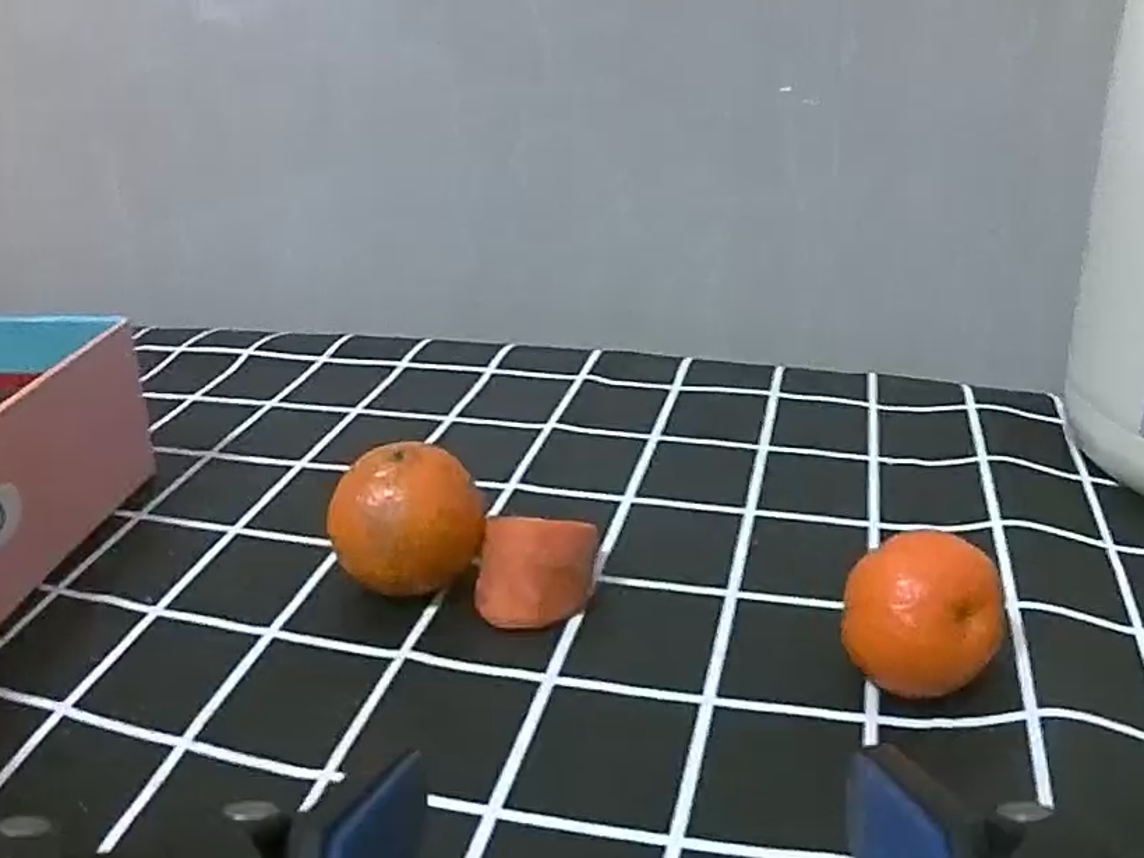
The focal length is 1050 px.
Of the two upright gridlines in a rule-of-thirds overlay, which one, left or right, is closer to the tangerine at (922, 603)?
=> right
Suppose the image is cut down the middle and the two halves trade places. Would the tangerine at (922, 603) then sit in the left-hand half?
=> yes
